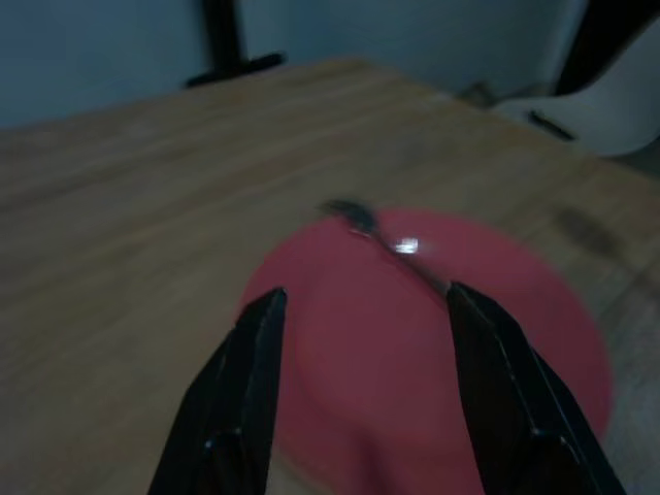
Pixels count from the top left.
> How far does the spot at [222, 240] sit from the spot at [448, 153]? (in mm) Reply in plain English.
Going straight from the spot at [448, 153] to the spot at [222, 240] covers 245 mm.
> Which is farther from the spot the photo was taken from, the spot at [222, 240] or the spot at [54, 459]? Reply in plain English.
Between the spot at [222, 240] and the spot at [54, 459], the more distant from the lens is the spot at [222, 240].
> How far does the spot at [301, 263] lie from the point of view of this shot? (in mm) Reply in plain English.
From the lens, the spot at [301, 263] is about 280 mm away.
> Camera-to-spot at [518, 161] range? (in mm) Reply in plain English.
The depth of the spot at [518, 161] is 416 mm.
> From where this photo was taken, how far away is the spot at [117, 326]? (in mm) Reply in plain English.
The distance between the camera and the spot at [117, 326] comes out to 249 mm.
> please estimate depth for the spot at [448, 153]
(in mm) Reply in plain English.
From where the picture was taken, the spot at [448, 153] is about 425 mm away.
